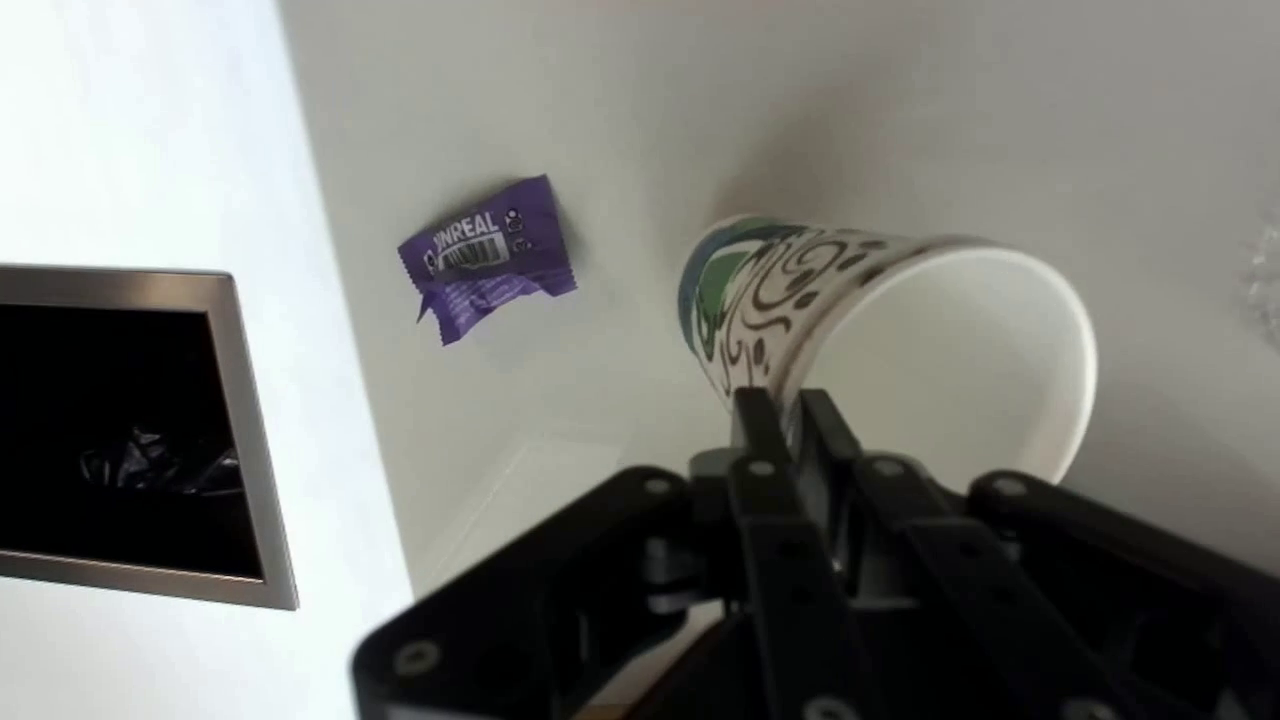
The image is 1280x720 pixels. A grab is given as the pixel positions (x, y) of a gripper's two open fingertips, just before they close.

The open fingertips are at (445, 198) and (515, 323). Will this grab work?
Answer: Yes

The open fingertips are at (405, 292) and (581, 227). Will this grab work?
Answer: Yes

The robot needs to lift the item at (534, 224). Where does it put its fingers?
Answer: [[450, 188], [522, 326]]

